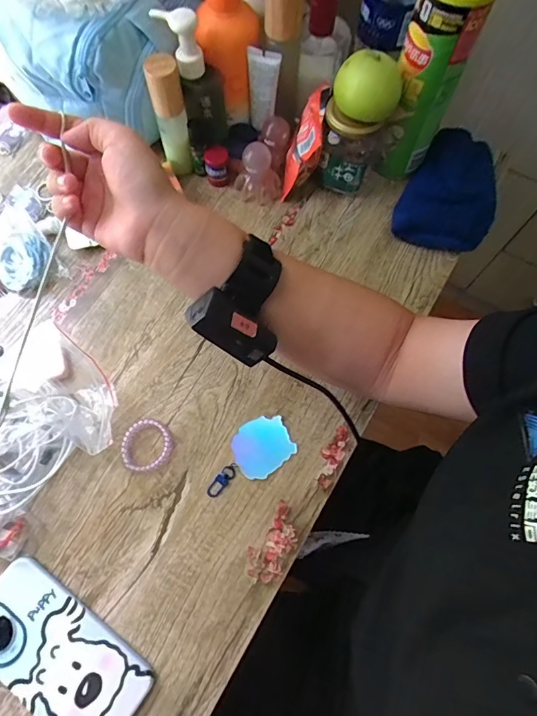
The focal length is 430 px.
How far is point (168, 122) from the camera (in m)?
0.468
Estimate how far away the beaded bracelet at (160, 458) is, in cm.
42.9
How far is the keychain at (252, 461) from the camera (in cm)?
42.9
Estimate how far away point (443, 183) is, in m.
0.485
